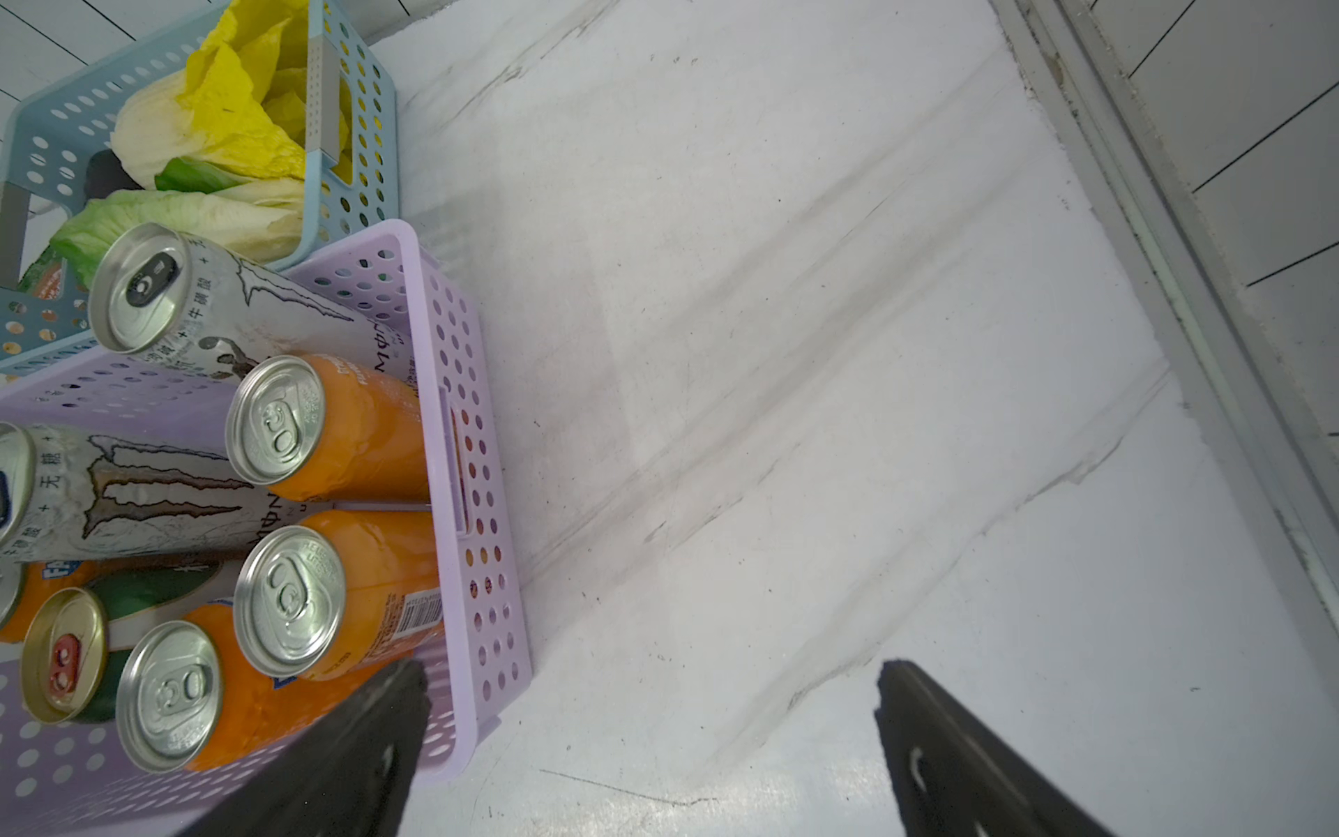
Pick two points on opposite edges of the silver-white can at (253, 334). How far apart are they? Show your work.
Real size ≈ 5.0 cm
Edge pixels: (240, 378), (274, 271)
Apparent size = √((274 − 240)² + (378 − 271)²) = 112 px
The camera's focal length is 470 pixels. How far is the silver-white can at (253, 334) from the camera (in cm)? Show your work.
Depth = focal length × real size / apparent size = 470 × 5.0 / 112 = 21.0 cm
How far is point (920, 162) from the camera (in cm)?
27.7
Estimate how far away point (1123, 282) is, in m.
0.243
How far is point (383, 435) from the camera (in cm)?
22.3
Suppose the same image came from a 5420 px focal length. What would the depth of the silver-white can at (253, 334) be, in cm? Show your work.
Depth = focal length × real size / apparent size = 5420 × 5.0 / 112 = 242.0 cm
